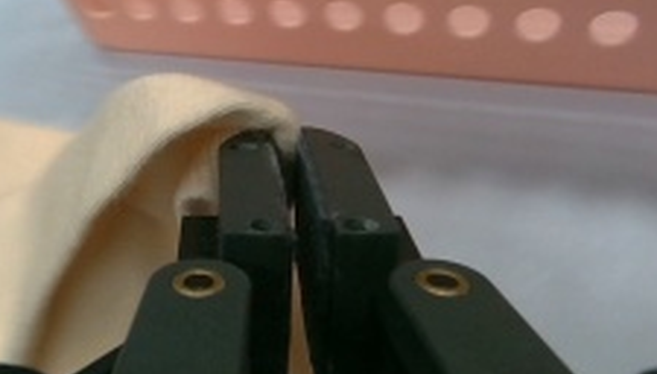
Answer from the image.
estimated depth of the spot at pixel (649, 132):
16.1 centimetres
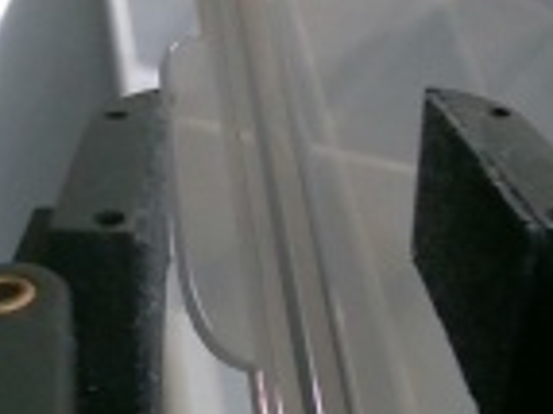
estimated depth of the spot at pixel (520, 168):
8.7 centimetres
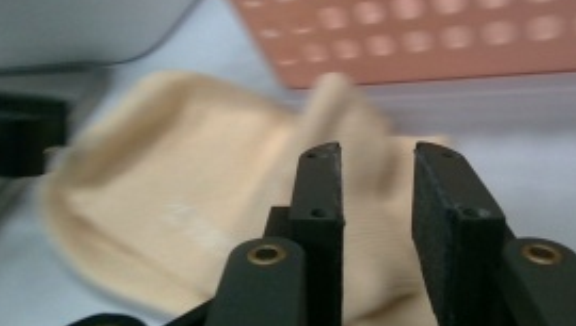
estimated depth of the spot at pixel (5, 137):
18.1 centimetres
